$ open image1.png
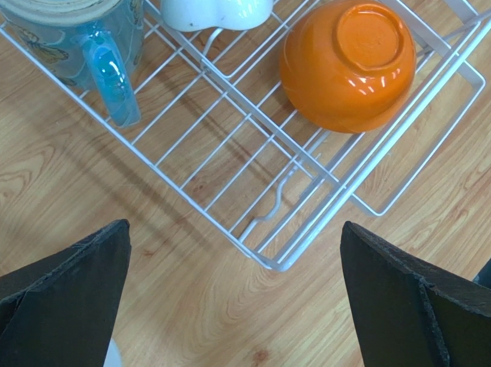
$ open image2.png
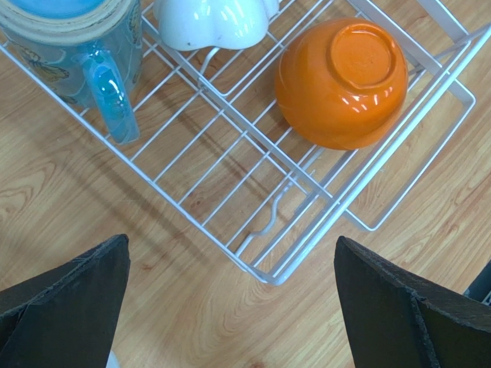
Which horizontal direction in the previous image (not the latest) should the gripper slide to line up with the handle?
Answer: left
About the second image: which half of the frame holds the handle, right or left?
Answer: left
